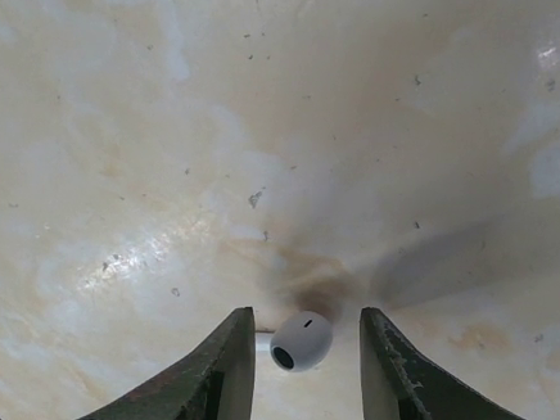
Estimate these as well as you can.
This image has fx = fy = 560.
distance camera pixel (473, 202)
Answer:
0.125 m
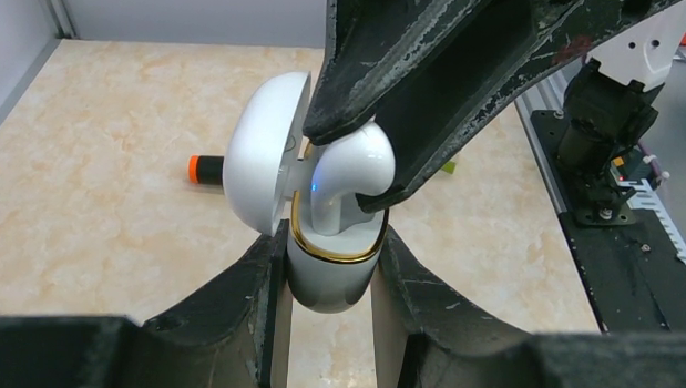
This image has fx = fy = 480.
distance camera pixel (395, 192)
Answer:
0.102 m
